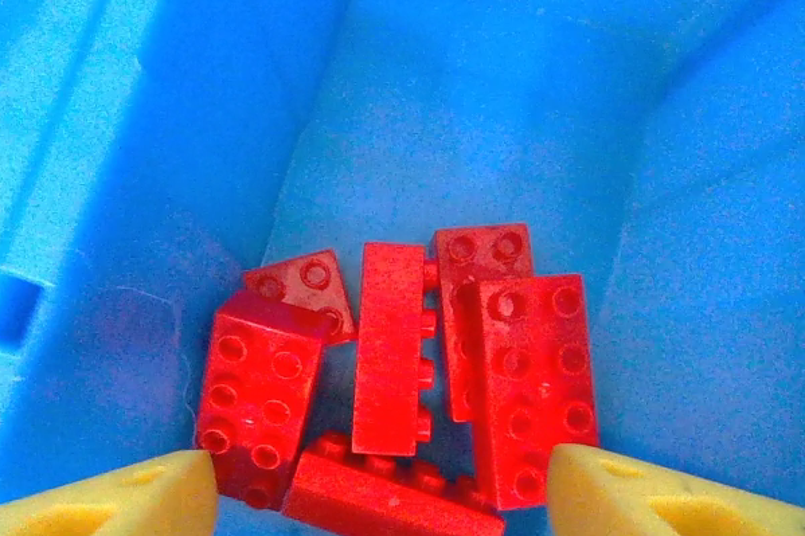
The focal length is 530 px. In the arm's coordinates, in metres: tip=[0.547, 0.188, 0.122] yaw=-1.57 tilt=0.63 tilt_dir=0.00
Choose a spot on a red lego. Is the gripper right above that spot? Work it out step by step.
Red lego: at (403, 512)
Where the gripper would land: (381, 434)
Gap right in the picture ≈ 0.006 m
Gap up in the picture ≈ -0.023 m
Picture right, in the arm's axes = (cos(yaw), sin(yaw)) = (cos(-1.57), sin(-1.57)) = (0.001, -1.000)
Picture up, in the arm's axes = (-sin(yaw), cos(yaw)) = (1.000, 0.001)
Move = gap right · picture right + gap up · picture up = 0.006 · (0.001, -1.000) + (-0.023) · (1.000, 0.001) = (-0.023, -0.006) m
Target = tip + move = (0.547, 0.188) + (-0.023, -0.006) = (0.524, 0.182) m
Length of the move = √((-0.023)² + (-0.006)²) = 0.024 m
Lined up (within 0.02 m)? 0.024 ≥ 0.02, so no
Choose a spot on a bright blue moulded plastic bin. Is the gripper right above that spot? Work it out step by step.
Bright blue moulded plastic bin: at (203, 116)
Where the gripper would land: (381, 434)
Gap right in the picture ≈ -0.039 m
Gap up in the picture ≈ 0.075 m
Picture right, in the arm's axes = (cos(yaw), sin(yaw)) = (cos(-1.57), sin(-1.57)) = (0.001, -1.000)
Picture up, in the arm's axes = (-sin(yaw), cos(yaw)) = (1.000, 0.001)
Move = gap right · picture right + gap up · picture up = -0.039 · (0.001, -1.000) + 0.075 · (1.000, 0.001) = (0.075, 0.039) m
Target = tip + move = (0.547, 0.188) + (0.075, 0.039) = (0.622, 0.227) m
Length of the move = √(0.075² + 0.039²) = 0.085 m
Lined up (within 0.02 m)? 0.085 ≥ 0.02, so no
